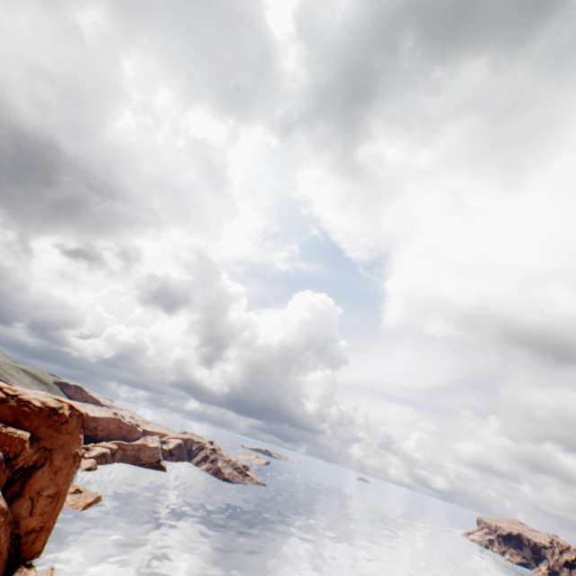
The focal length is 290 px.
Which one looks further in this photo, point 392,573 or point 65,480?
point 392,573

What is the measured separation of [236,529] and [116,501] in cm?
2993

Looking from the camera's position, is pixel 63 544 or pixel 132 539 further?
pixel 132 539

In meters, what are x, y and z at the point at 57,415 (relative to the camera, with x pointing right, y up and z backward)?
(-36.17, -19.89, -45.04)

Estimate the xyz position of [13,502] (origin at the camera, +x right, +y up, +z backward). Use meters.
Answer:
(-36.46, -28.42, -38.09)

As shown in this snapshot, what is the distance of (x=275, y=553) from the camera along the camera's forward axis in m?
66.3

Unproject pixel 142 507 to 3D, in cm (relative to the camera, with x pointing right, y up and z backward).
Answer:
(-3513, -5291, -6952)

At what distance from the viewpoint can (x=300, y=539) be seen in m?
79.6

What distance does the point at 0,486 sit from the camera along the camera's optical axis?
1389 inches

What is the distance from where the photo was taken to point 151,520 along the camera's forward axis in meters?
63.7

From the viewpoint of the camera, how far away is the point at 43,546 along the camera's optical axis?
42.0 metres

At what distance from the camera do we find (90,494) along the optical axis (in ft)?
209

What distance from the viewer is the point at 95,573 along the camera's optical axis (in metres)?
41.3

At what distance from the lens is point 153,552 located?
5143 centimetres

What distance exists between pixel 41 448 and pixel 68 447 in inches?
227

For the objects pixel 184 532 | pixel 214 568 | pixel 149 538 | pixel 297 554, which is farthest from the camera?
pixel 297 554

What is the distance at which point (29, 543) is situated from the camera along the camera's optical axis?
130ft

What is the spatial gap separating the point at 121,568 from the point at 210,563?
16.5 m

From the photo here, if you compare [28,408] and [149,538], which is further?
[149,538]

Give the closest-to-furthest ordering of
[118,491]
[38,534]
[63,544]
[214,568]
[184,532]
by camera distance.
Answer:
[38,534], [63,544], [214,568], [184,532], [118,491]

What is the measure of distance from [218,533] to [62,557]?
35.0 meters

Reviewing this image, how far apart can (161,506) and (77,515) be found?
2262 centimetres

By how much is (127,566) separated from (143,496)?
36.0m
